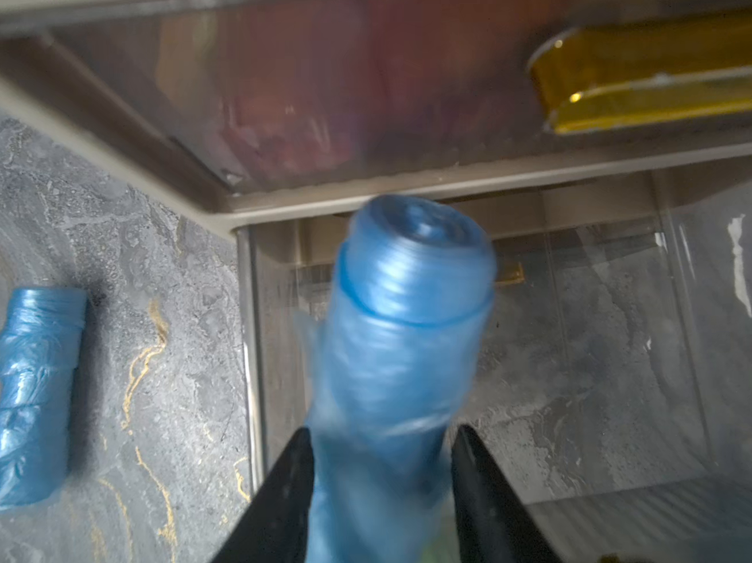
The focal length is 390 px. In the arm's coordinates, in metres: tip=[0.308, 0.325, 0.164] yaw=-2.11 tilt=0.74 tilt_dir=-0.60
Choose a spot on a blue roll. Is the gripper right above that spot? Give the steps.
Blue roll: pixel (34, 348)
Where the gripper would land: (389, 450)
Gap right in the image ≈ -0.192 m
Gap up in the image ≈ 0.021 m
Image right, in the arm's axes = (cos(yaw), sin(yaw)) = (cos(-2.11), sin(-2.11)) = (-0.513, -0.858)
Image up, in the arm's axes = (-sin(yaw), cos(yaw)) = (0.858, -0.513)
Move = gap right · image right + gap up · image up = -0.192 · (-0.513, -0.858) + 0.021 · (0.858, -0.513) = (0.117, 0.154) m
Target = tip + move = (0.308, 0.325) + (0.117, 0.154) = (0.425, 0.479) m
Distance to move = √(0.117² + 0.154²) = 0.193 m
Lined up (within 0.02 m)? 0.193 ≥ 0.02, so no
